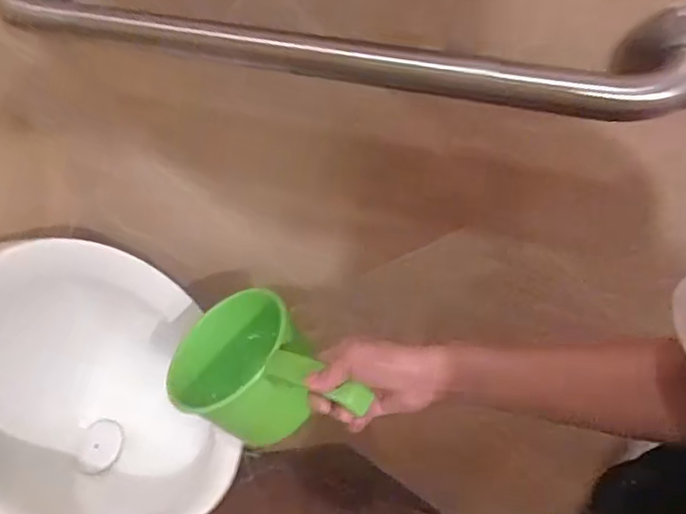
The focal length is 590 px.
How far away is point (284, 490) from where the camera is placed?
1.250 meters

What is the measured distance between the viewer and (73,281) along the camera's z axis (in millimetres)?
708

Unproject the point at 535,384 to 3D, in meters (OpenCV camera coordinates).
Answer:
(0.145, 0.095, 0.446)

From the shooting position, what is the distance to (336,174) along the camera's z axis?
61.3 cm

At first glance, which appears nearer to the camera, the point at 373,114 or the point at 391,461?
the point at 373,114

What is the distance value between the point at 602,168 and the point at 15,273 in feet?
2.019

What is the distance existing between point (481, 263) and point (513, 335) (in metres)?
0.102

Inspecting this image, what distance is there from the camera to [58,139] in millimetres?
734

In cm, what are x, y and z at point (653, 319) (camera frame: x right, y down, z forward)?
(31.1, 6.2, 58.7)

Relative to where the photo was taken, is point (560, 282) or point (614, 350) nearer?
point (614, 350)

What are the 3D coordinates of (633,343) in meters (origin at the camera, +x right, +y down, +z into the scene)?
(0.212, 0.063, 0.430)

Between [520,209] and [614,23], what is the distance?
0.612 ft

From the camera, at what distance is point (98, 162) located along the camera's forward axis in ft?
2.443

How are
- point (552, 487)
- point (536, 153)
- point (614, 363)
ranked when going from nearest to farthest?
point (614, 363) < point (536, 153) < point (552, 487)

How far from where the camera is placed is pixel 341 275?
2.393 ft

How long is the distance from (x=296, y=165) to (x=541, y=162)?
257 mm

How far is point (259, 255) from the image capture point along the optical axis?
2.547ft

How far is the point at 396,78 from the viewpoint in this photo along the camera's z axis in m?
0.411

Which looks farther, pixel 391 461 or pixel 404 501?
pixel 404 501

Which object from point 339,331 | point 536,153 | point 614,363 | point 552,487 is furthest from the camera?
point 552,487

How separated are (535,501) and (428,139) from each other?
755mm

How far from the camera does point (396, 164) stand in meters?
0.568

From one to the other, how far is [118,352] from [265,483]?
0.582m
